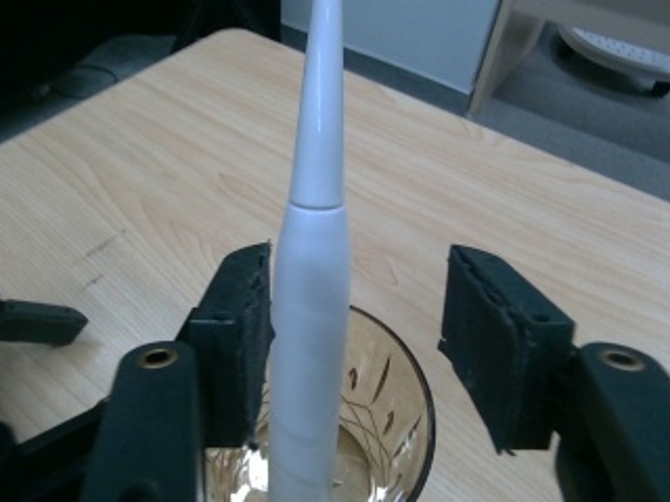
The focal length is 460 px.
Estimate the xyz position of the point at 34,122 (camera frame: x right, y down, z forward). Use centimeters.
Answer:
(-86.1, -37.0, 126.6)

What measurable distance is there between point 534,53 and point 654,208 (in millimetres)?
1564

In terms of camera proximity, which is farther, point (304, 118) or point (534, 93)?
point (534, 93)

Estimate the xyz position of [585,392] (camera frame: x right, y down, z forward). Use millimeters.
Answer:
(35, 20, 65)

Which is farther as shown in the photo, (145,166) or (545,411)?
(145,166)

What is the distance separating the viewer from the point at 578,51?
1.527 m

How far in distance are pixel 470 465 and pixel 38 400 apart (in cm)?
21.9

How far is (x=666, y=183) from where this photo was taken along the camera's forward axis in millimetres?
1248

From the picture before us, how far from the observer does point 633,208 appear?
0.339 m

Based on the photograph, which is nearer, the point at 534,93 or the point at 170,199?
the point at 170,199

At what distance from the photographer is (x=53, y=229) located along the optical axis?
0.297 metres

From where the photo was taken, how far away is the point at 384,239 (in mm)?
307

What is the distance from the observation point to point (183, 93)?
403 mm

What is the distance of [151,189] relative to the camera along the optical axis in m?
0.325

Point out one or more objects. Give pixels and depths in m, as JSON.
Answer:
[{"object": "white slender stick", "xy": [313, 262], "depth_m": 0.126}, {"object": "cup", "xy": [390, 419], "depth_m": 0.171}]

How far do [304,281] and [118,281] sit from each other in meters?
0.192

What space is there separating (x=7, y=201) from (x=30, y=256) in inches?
2.32

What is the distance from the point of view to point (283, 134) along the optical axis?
37.2cm
